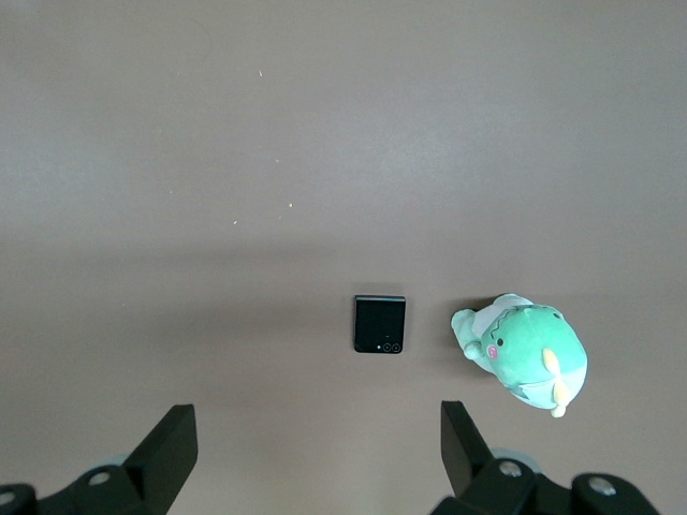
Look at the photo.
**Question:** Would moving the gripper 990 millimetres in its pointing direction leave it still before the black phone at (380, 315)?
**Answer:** no

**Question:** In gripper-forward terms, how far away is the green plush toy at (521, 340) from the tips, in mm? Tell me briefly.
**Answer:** Estimated 262 millimetres.

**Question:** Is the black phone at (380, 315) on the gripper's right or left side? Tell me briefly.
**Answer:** My answer: right.

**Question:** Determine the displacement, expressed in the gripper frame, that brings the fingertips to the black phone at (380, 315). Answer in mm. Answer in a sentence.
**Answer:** Using the gripper's own axes, the move from the fingertips to the black phone at (380, 315) is 64 millimetres right, 70 millimetres down and 421 millimetres forward.

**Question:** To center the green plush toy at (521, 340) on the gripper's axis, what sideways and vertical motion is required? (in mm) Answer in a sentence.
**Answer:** The gripper should go 196 millimetres right and 56 millimetres down.

